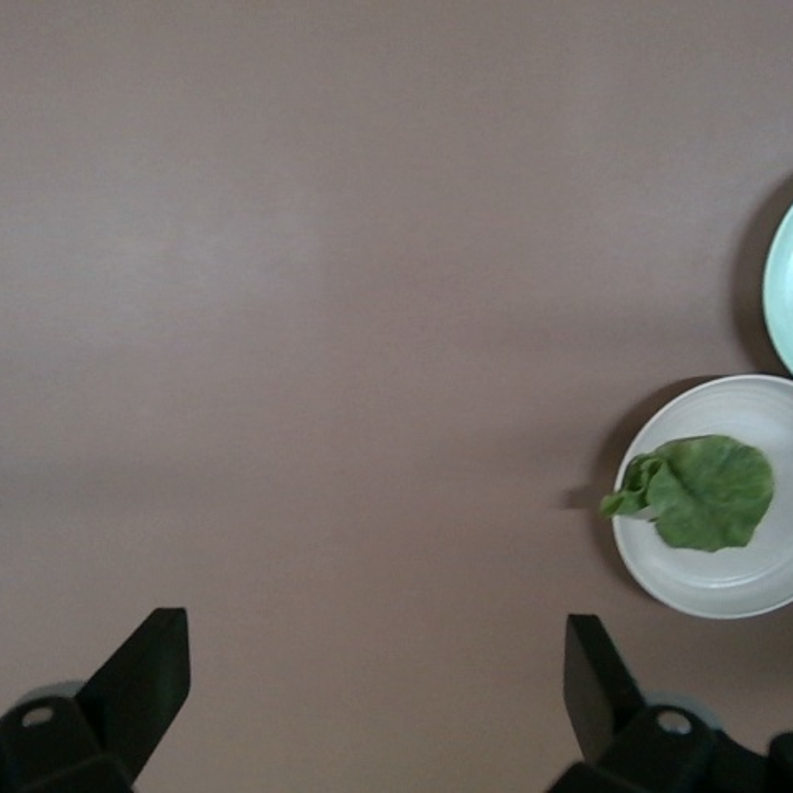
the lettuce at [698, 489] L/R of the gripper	right
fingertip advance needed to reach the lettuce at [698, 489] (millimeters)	332
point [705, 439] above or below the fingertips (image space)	above
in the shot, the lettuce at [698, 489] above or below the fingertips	above
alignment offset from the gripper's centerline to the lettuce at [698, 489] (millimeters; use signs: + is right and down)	228, 34
